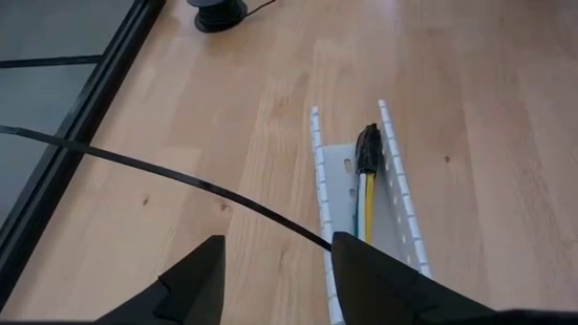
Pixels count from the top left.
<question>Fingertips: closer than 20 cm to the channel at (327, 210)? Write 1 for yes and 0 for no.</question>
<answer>1</answer>
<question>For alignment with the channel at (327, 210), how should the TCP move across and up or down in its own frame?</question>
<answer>3.9 cm right, 2.5 cm down</answer>
